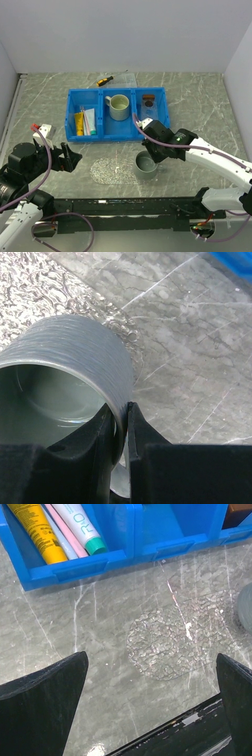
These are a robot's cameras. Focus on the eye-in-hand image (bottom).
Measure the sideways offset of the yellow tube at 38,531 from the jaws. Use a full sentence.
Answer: For the fingers to line up with the yellow tube at 38,531, the hand should shift 16.7 cm to the left.
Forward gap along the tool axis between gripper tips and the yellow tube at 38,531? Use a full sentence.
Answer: Projected onto the approach axis, the distance from the fingertips to the yellow tube at 38,531 comes to 22.4 cm.
